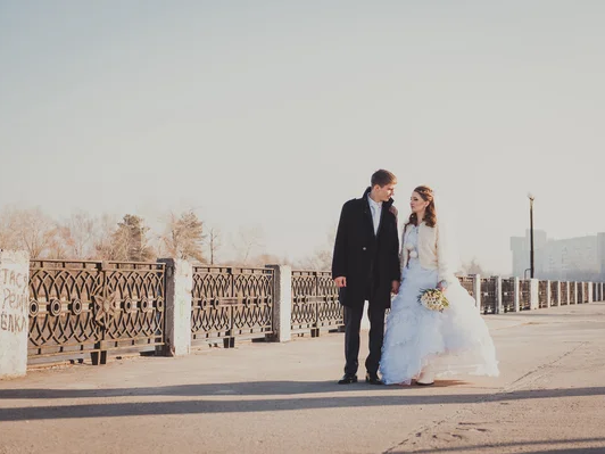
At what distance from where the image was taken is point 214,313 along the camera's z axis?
1401cm

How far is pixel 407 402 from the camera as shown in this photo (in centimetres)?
706

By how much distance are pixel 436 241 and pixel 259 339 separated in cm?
812

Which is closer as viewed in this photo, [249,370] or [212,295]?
[249,370]

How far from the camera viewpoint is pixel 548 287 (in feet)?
163

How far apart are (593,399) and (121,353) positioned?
7381 millimetres

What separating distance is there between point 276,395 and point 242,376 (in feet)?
6.27

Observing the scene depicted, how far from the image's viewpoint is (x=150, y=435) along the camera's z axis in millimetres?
5568

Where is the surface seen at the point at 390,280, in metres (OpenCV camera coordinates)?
(0.93, 0.56, 8.70)

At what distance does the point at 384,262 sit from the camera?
867 cm

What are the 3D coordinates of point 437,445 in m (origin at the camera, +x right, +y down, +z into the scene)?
(0.82, 1.33, 5.05)

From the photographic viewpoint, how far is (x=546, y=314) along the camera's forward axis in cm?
3303

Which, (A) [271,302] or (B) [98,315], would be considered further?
(A) [271,302]

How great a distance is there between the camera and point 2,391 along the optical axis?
7.90 m

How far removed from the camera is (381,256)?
28.4 ft

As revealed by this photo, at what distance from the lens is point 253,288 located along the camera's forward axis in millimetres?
15353

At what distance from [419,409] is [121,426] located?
7.68 feet

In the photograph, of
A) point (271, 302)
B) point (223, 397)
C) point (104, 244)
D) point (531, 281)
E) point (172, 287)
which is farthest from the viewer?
point (104, 244)

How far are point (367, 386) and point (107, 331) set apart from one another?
4.32 m

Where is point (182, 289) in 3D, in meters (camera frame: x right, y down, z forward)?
(-1.84, 0.96, 12.78)

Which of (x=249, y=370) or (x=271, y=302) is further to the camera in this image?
(x=271, y=302)

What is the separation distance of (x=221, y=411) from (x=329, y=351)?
7086 mm

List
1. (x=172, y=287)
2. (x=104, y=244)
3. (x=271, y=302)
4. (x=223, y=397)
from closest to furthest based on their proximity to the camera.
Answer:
(x=223, y=397)
(x=172, y=287)
(x=271, y=302)
(x=104, y=244)
